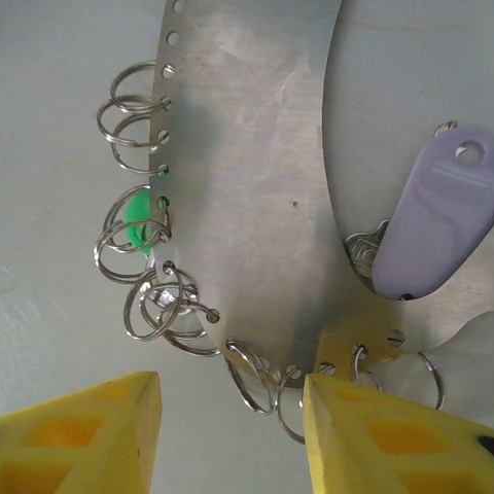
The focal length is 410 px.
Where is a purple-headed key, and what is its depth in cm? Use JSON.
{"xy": [439, 211], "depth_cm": 10.1}
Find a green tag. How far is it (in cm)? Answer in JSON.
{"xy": [138, 218], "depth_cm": 12.9}
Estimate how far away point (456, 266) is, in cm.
10.1
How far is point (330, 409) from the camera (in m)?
0.073
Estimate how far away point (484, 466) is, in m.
0.057
